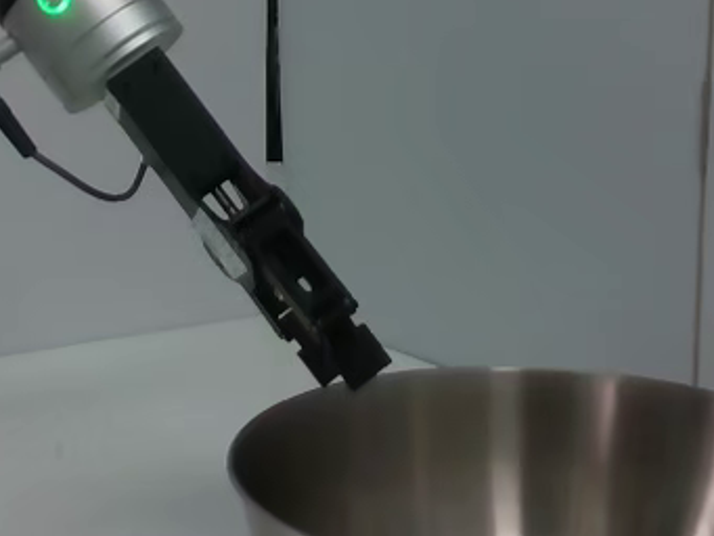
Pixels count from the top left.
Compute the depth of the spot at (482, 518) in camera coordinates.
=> ~52.8 cm.
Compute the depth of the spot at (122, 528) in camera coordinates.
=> ~60.4 cm.
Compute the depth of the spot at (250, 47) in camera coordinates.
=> ~96.4 cm.
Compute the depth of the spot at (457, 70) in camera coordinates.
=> ~81.1 cm.
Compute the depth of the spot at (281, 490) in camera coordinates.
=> ~47.4 cm.
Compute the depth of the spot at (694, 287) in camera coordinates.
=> ~68.5 cm.
